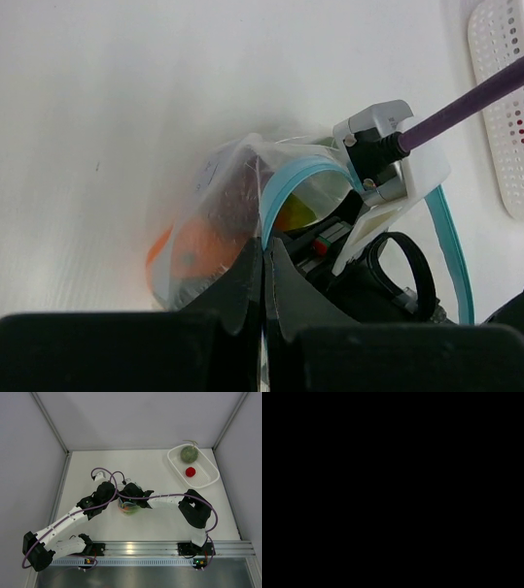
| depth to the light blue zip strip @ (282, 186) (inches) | 6 |
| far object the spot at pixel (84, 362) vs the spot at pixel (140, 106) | spot at pixel (140, 106) |
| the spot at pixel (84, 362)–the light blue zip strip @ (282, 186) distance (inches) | 5 |
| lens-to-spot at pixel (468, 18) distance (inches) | 20 |
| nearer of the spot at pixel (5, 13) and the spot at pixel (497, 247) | spot at pixel (5, 13) |
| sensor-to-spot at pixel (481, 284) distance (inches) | 19 |
